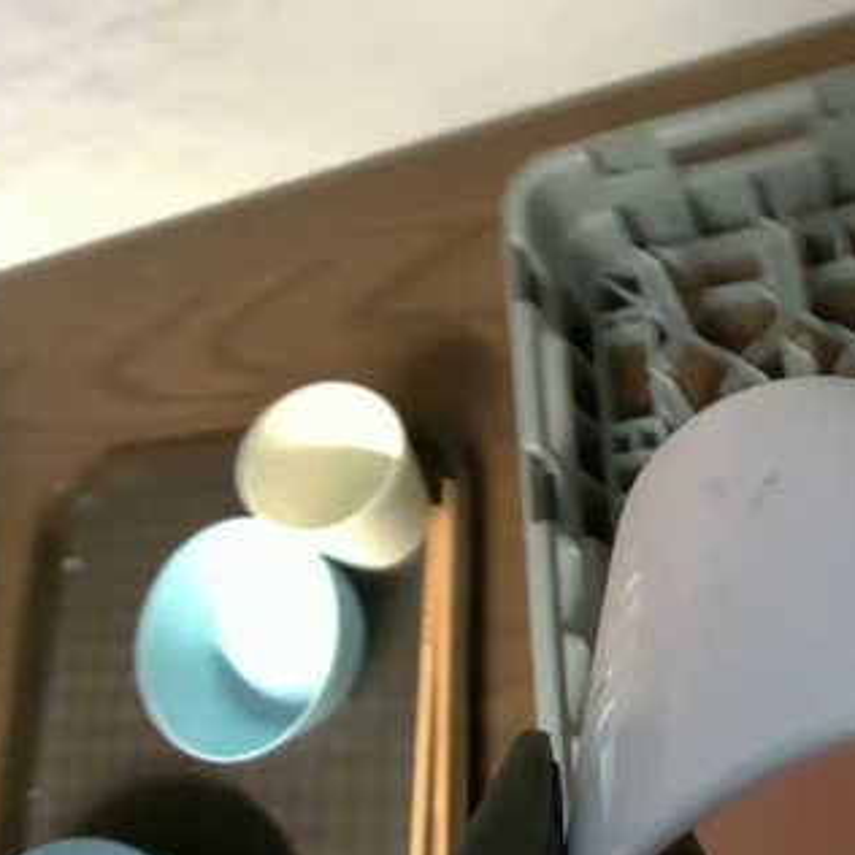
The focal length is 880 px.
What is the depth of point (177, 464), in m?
0.540
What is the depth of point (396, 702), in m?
0.452
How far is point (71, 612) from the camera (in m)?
0.538
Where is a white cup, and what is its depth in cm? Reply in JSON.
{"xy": [331, 477], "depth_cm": 42.0}
